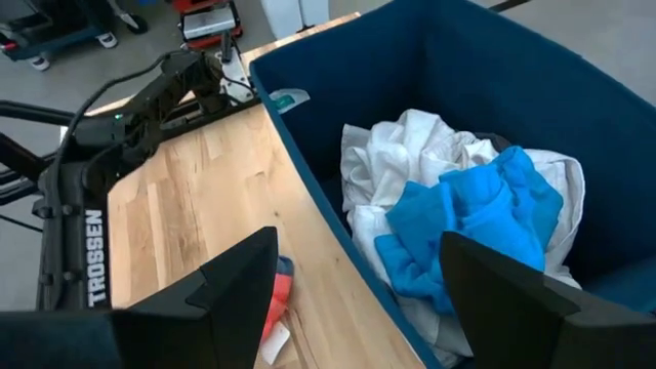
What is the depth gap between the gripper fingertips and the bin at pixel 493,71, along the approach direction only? Approximately 33 cm.
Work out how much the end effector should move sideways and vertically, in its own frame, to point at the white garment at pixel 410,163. Right 9 cm and down 6 cm.
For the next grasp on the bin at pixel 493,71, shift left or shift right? Right.
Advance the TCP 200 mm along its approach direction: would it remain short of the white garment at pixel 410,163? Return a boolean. True
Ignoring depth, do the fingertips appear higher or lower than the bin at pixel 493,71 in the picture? Lower.
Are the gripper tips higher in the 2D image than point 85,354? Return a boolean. True.
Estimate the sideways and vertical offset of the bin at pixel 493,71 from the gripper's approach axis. Right 19 cm and up 5 cm.
